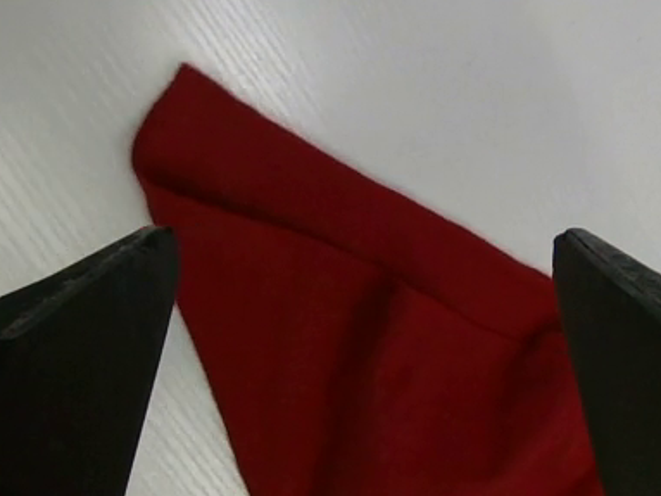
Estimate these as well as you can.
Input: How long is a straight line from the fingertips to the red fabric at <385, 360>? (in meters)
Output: 0.194 m
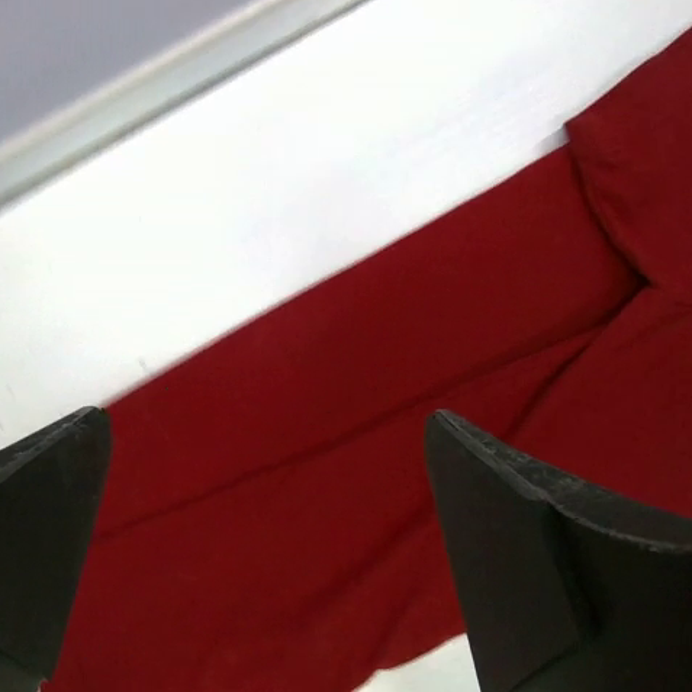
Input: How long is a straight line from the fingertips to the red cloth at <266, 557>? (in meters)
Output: 0.192 m
